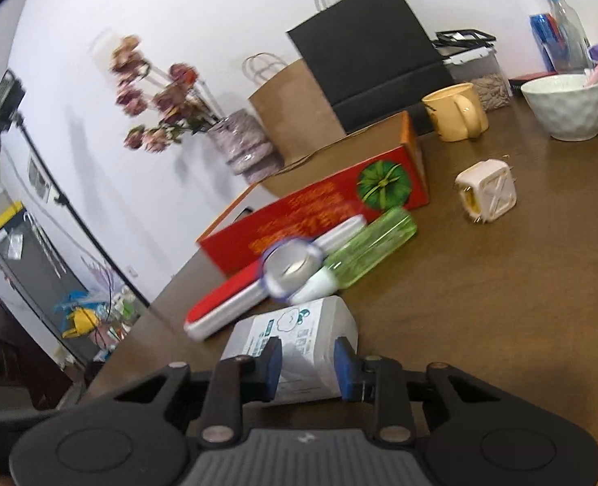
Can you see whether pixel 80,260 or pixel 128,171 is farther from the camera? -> pixel 80,260
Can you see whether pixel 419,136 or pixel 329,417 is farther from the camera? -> pixel 419,136
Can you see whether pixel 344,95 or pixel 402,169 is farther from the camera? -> pixel 344,95
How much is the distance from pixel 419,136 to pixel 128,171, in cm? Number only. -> 114.7
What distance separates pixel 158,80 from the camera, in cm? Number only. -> 81.0
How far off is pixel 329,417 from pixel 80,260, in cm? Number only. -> 259.5
